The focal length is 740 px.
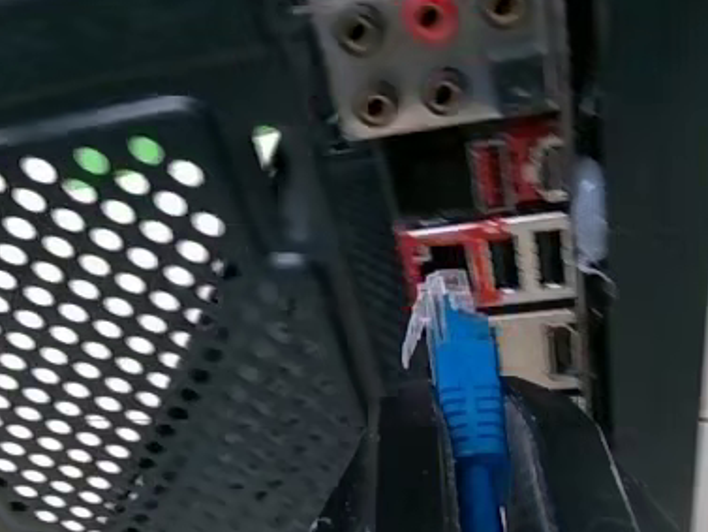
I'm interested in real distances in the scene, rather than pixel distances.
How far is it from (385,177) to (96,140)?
0.053 metres

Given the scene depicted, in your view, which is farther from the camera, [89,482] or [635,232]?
[89,482]

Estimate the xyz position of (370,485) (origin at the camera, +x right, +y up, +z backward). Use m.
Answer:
(0.002, -0.021, -0.069)

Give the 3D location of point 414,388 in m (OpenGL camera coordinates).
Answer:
(0.007, -0.014, -0.084)

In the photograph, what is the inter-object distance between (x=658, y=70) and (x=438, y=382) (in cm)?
6.8

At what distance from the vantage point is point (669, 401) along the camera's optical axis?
162mm

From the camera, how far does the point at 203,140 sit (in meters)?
0.137

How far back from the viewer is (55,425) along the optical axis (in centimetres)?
18.3

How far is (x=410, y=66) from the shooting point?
12.8 cm

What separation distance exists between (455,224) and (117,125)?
64 mm

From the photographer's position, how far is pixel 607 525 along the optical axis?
63mm

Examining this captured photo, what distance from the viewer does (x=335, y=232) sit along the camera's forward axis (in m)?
0.148

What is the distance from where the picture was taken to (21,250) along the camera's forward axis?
0.502 ft

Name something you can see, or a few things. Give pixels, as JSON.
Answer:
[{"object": "port", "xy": [444, 258]}, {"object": "blue ethernet cable", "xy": [468, 405]}]

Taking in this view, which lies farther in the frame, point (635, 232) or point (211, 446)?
point (211, 446)

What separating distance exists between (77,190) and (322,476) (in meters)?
0.093

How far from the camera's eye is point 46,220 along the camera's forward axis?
0.488 ft

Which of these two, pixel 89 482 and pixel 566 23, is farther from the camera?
pixel 89 482
